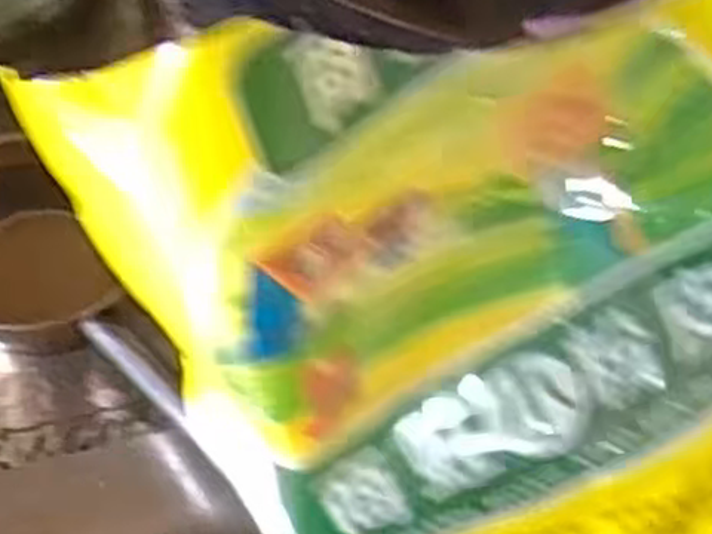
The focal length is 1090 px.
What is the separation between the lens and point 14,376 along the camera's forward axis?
724 mm

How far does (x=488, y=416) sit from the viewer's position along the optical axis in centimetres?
28.5

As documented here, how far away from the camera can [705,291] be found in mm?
294

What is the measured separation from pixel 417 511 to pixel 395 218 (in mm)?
78

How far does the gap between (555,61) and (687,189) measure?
50mm

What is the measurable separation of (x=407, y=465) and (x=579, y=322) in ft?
0.190

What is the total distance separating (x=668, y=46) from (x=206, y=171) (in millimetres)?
119

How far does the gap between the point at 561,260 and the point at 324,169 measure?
0.242 feet

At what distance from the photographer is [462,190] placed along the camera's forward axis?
273 millimetres

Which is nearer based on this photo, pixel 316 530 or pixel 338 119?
pixel 338 119

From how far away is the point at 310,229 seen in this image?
0.249 m

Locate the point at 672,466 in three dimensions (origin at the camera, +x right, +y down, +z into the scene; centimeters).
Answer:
(8.6, 5.5, 30.1)

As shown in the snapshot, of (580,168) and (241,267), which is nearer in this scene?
(241,267)

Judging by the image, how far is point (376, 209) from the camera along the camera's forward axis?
0.858 ft

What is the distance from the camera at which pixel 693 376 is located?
0.297 m

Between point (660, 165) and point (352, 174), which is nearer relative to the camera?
point (352, 174)

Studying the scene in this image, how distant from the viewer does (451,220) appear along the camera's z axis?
27.3cm

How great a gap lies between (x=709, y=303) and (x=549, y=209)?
51mm

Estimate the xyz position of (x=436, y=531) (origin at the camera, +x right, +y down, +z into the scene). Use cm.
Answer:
(2.2, 7.2, 29.3)

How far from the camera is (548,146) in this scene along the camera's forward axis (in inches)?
10.97

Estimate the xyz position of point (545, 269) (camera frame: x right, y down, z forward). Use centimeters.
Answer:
(4.8, 0.1, 28.5)
